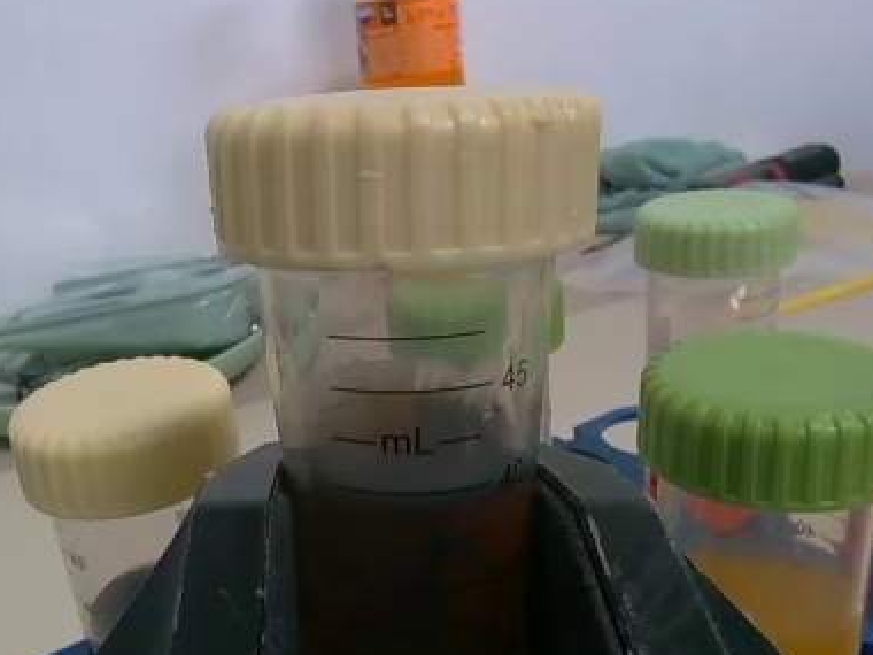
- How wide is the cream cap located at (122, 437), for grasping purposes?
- ~37 millimeters
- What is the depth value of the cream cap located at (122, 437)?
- ~138 millimeters
